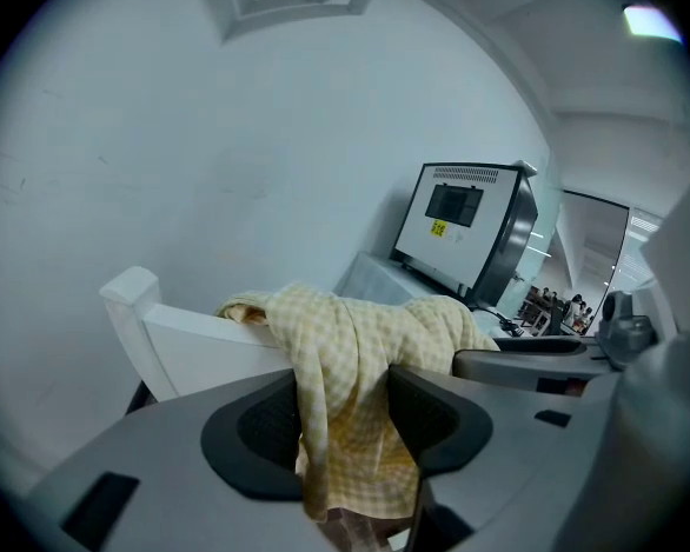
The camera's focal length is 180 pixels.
Give the 3D distance separating the spot at <444, 370> and the spot at <227, 292>. approximately 93.2 cm
Give the 3D distance separating the spot at <404, 340> and the spot at <416, 390>. approximately 3.2 cm
Give the 3D distance separating the spot at <366, 383> and the spot at <479, 190>. approximately 65.4 cm
Compare the depth of the spot at <404, 340> and the spot at <479, 190>. Which is farther? the spot at <479, 190>
I want to know how far the spot at <334, 210> is from the camera. approximately 77.5 cm
